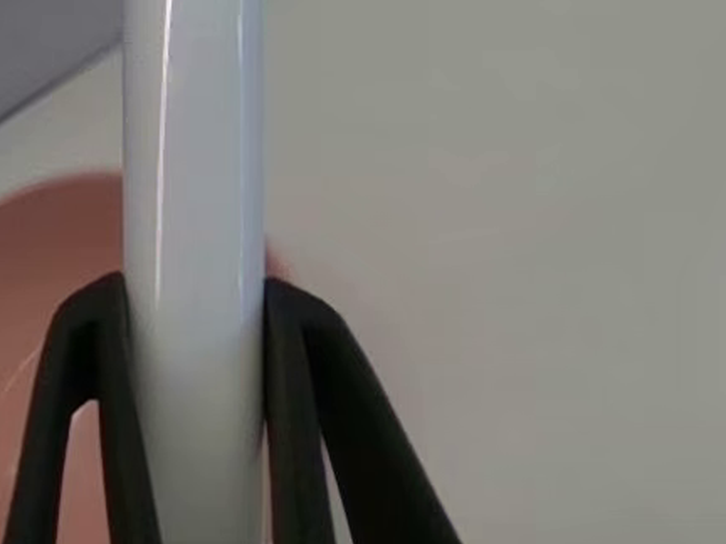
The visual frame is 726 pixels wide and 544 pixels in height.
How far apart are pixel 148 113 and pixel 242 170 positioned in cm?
1.3

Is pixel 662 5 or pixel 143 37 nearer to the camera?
pixel 143 37

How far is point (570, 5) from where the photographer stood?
0.422m

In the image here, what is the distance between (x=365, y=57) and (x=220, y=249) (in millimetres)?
317

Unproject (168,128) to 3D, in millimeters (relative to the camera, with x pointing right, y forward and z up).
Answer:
(-22, 122, 16)

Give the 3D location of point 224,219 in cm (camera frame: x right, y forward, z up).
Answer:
(-1.6, 12.3, 0.6)

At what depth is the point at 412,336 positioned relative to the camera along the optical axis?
1.287 feet

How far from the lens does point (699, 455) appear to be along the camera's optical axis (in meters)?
0.365

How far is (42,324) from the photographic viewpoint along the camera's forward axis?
377 mm

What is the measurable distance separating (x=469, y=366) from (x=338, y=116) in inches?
4.27

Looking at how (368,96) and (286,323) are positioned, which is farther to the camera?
(368,96)

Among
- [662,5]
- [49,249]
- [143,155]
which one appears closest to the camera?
[143,155]

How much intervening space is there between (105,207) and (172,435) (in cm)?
24.0

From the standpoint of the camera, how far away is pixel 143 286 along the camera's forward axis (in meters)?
0.122

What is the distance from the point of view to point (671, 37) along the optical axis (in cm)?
41.1

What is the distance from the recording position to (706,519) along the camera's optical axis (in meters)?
0.359

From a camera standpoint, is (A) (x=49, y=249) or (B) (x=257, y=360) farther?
(A) (x=49, y=249)

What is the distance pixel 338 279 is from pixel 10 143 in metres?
0.155

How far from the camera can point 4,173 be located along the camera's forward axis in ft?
1.443

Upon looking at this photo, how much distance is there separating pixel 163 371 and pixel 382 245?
286 mm

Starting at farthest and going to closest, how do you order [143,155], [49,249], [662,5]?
[662,5] > [49,249] > [143,155]

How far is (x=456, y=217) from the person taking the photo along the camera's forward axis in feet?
1.322

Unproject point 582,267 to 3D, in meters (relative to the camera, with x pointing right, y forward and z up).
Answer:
(0.070, 0.390, 0.001)
